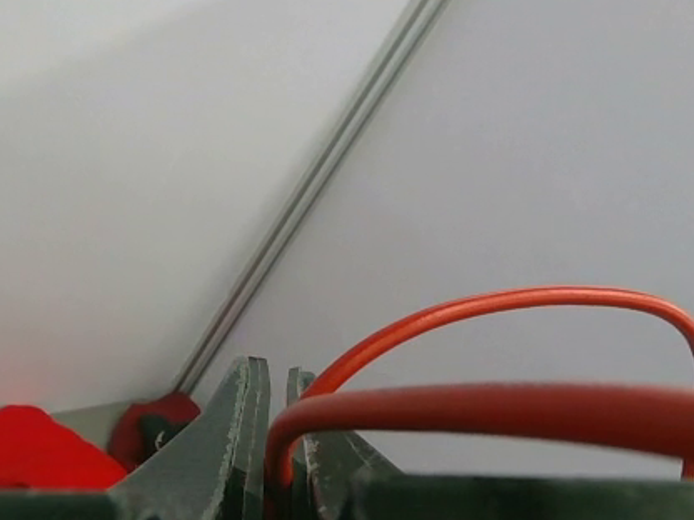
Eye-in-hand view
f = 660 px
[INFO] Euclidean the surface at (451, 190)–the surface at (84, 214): 0.45 meters
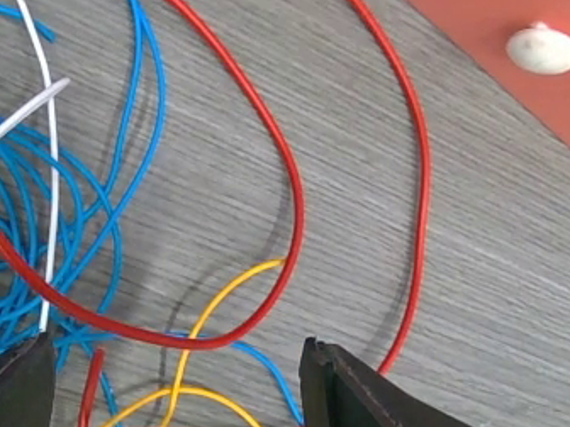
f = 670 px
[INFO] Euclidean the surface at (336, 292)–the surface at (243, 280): 0.04 meters
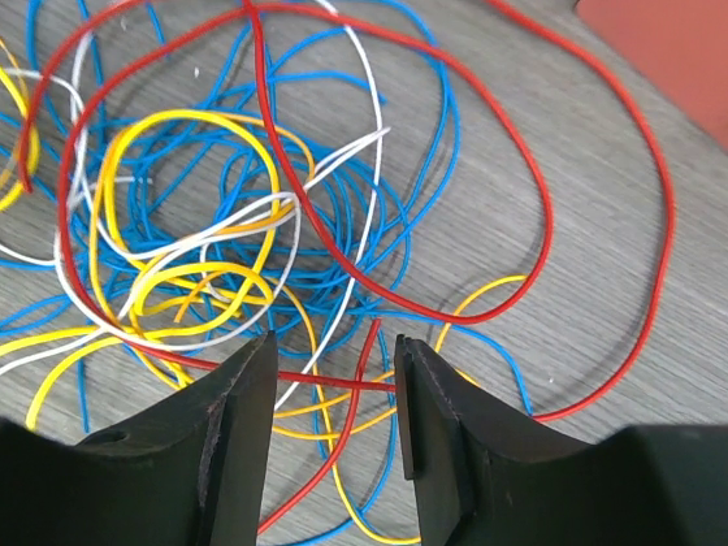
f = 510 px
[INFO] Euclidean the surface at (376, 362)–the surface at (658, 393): 0.13 meters
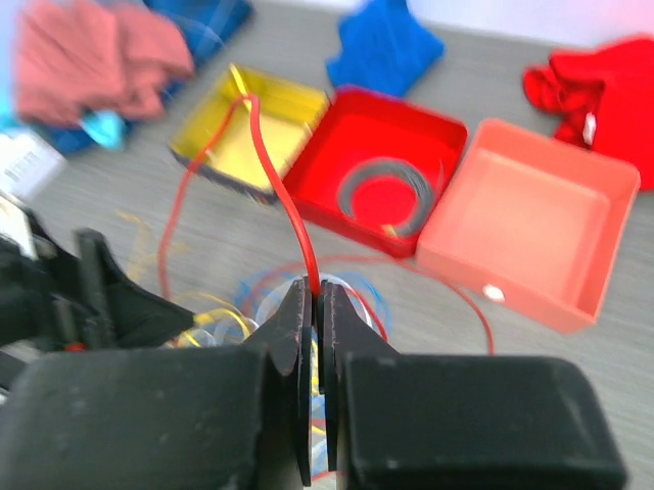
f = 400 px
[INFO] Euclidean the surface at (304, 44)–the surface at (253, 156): 0.24 meters
